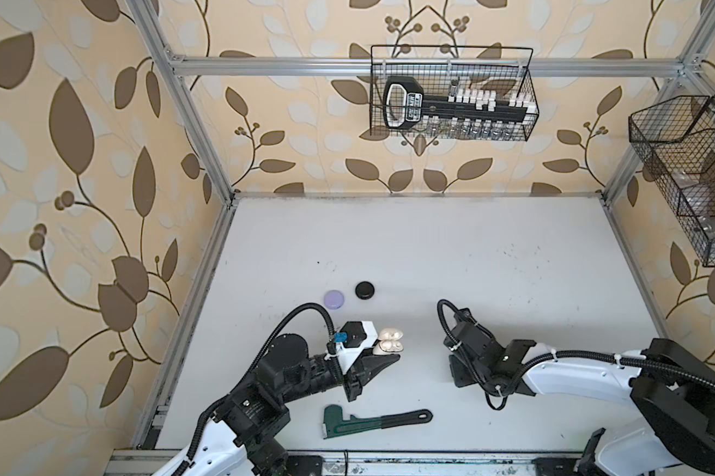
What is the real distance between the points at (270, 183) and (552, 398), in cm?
98.2
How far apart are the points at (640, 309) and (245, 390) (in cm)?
90.9
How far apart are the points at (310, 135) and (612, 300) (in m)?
0.895
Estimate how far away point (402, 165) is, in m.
1.177
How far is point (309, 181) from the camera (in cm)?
122.3
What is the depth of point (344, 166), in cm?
118.1
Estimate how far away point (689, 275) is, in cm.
93.8
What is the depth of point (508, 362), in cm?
64.9
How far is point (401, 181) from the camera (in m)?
1.223
